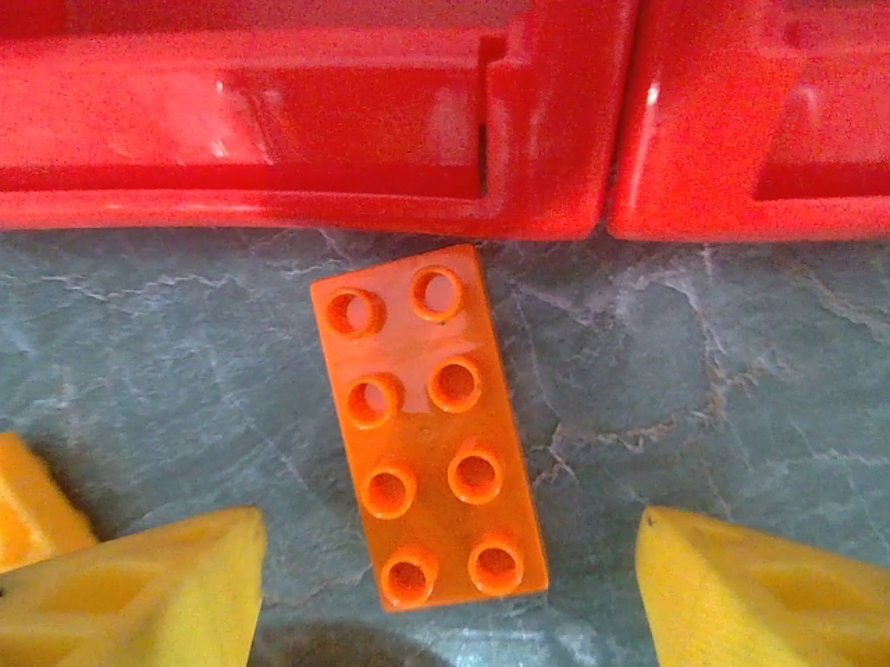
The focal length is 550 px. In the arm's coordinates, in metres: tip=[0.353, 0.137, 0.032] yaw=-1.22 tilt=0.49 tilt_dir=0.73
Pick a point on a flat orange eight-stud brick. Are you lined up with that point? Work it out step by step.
Flat orange eight-stud brick: at (424, 432)
Spot straight below the gripper: (456, 525)
Gap right in the picture ≈ -0.006 m
Gap up in the picture ≈ 0.016 m
Picture right, in the arm's axes = (cos(yaw), sin(yaw)) = (cos(-1.22), sin(-1.22)) = (0.344, -0.939)
Picture up, in the arm's axes = (-sin(yaw), cos(yaw)) = (0.939, 0.344)
Move = gap right × picture right + gap up × picture up = -0.006 × (0.344, -0.939) + 0.016 × (0.939, 0.344) = (0.013, 0.011) m
Target = tip + move = (0.353, 0.137) + (0.013, 0.011) = (0.366, 0.148) m
Distance to move = √(0.013² + 0.011²) = 0.017 m
Lined up (within 0.02 m)? 0.017 < 0.02, so yes
